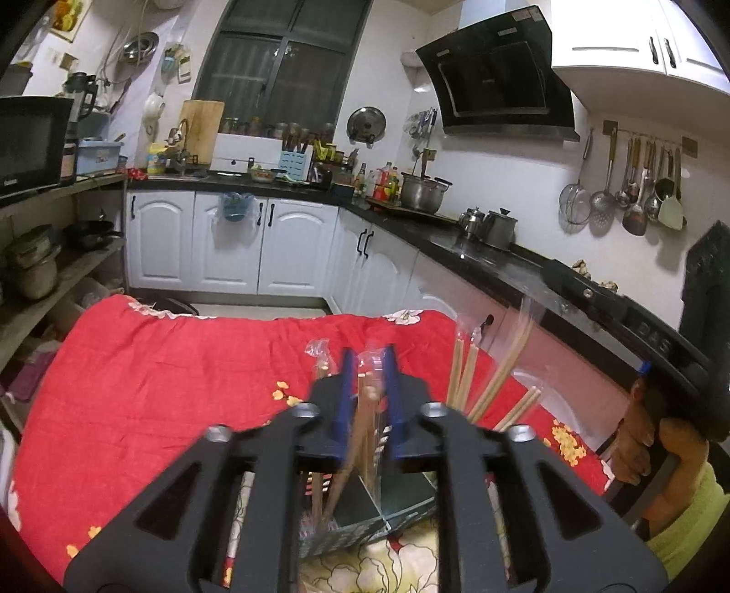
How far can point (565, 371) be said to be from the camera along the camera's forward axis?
0.412 metres

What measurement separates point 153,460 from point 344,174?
1.973m

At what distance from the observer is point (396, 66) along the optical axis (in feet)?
5.672

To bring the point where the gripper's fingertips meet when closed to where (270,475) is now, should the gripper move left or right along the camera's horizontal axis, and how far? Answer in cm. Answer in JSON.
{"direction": "left", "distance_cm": 2.0}

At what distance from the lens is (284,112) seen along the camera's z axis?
5.677ft

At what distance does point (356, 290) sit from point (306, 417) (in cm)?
124.9

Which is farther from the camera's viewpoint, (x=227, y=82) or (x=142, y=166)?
(x=227, y=82)

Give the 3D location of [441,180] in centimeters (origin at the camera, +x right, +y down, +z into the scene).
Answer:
(35.4, -50.6, 119.6)

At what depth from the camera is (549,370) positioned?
447 mm

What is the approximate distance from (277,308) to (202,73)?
184.6 centimetres

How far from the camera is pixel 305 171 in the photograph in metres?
1.857

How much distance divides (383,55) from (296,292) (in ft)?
6.441

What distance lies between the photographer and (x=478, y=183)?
1.322 meters

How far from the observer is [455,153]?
148.6 centimetres

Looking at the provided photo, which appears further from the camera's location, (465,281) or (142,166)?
(142,166)

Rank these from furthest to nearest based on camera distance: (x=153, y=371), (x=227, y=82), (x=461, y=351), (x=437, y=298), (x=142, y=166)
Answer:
(x=227, y=82) > (x=142, y=166) > (x=437, y=298) > (x=153, y=371) > (x=461, y=351)

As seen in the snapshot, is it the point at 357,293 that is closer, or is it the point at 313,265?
the point at 357,293

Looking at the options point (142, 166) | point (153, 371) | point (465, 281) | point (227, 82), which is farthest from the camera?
point (227, 82)

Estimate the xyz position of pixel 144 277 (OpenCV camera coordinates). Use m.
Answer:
(-1.272, -0.073, 1.261)

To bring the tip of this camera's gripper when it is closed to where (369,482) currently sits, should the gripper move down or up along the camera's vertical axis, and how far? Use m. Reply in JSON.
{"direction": "down", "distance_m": 0.100}

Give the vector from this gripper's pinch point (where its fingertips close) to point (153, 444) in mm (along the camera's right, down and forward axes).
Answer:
(-228, 132, 75)

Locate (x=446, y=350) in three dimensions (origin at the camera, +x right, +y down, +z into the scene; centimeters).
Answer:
(16.4, 12.1, 53.7)

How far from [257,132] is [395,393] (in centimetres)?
211.6

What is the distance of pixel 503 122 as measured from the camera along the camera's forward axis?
1027 millimetres

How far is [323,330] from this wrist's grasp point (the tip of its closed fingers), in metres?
0.388

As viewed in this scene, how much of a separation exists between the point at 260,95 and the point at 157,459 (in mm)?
2249

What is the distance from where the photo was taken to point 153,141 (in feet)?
4.339
